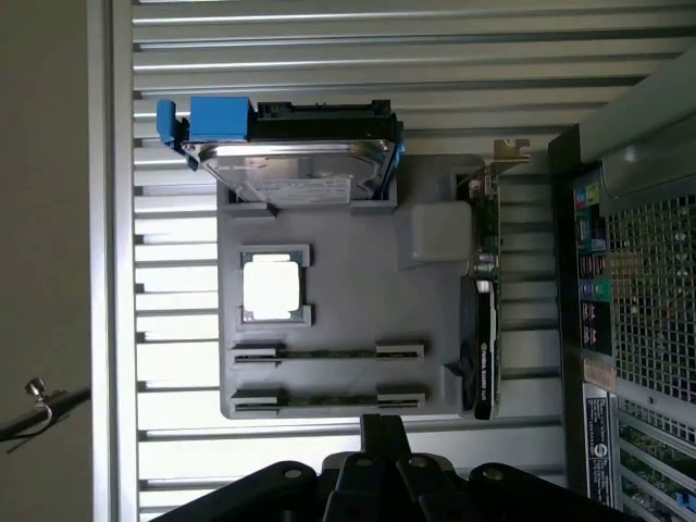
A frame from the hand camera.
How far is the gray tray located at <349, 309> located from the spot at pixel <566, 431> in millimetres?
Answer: 194
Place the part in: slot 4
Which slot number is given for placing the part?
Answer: The part should go in slot 4.
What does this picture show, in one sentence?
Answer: A black gripper reaches toward a grey tray of computer parts on a ribbed metal surface, with an open-looking computer case at the right.
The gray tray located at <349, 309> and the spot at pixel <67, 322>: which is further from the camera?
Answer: spot at pixel <67, 322>
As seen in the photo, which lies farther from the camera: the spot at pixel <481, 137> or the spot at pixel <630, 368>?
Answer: spot at pixel <481, 137>
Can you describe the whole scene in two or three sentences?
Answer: A grey tray on a slatted metal surface holds computer parts, including a hard drive in a blue and black caddy, a square processor chip, two memory sticks and a graphics card. Part of a computer chassis with ports and a metal mesh is visible on the right. A black gripper comes in from the bottom edge, and a dark cable lies at the left.
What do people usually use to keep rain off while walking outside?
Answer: People usually use an umbrella to keep the rain off.
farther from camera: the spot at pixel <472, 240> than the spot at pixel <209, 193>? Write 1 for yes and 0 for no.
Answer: 0
